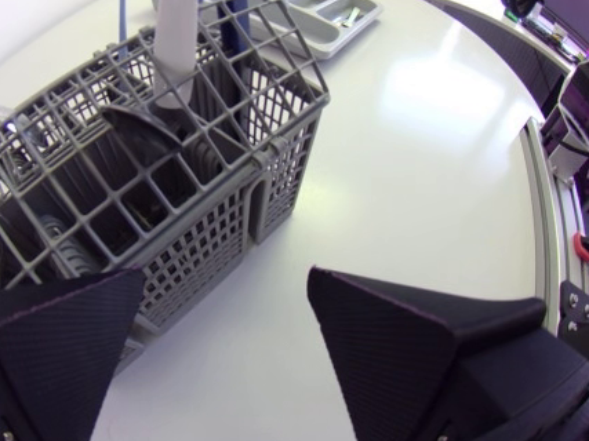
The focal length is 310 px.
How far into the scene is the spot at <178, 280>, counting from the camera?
6.3 in

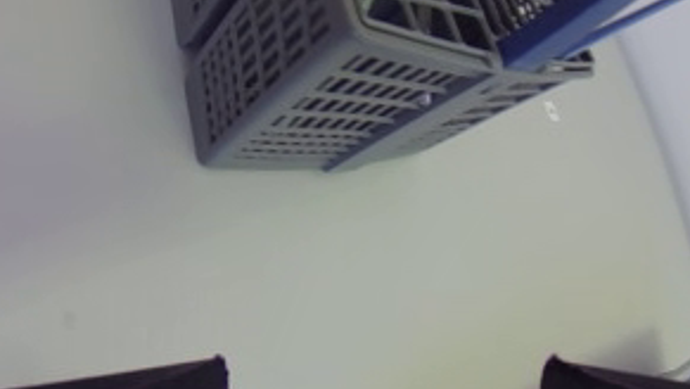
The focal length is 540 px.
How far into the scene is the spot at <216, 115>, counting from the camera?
8.4 in

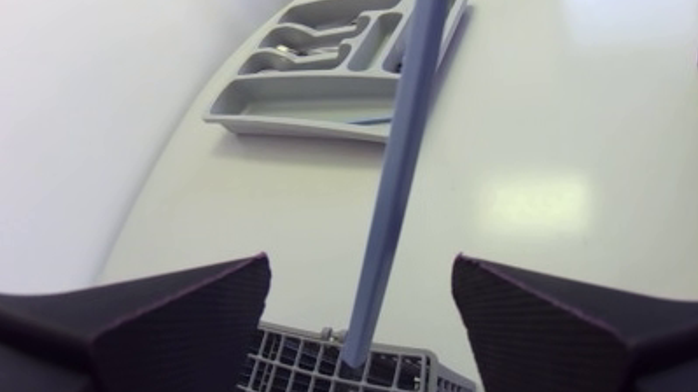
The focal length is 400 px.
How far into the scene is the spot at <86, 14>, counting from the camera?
22.9 in

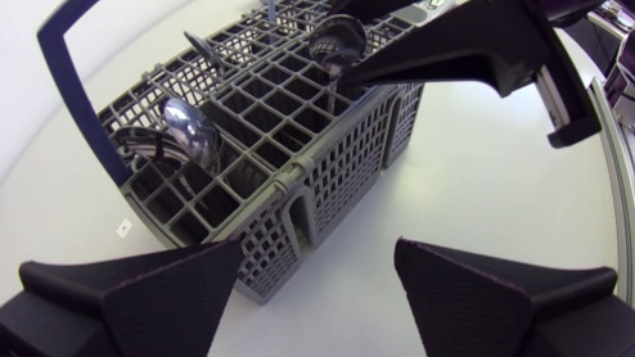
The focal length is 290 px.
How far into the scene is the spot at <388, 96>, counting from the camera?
6.8 in

